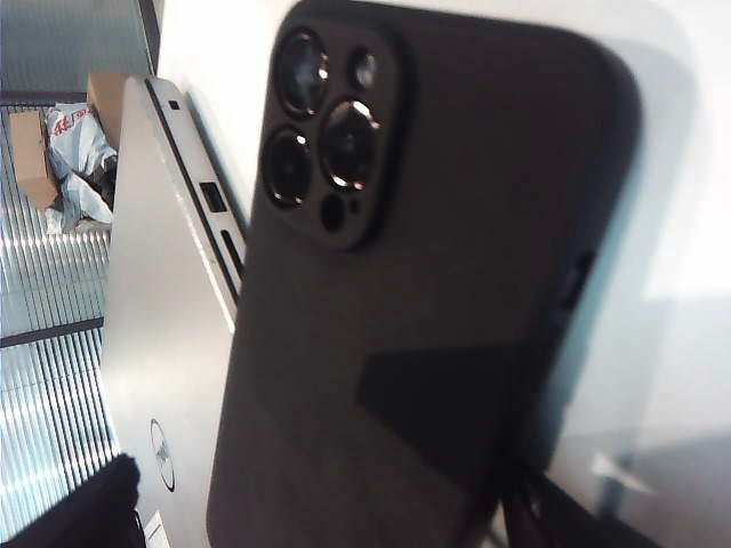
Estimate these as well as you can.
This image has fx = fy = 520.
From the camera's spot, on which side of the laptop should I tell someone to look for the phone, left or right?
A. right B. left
A.

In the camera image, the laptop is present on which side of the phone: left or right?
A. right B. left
B.

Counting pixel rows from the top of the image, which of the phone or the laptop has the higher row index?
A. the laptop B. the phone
A.

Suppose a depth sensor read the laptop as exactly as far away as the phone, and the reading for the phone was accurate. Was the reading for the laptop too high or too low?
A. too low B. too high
A.

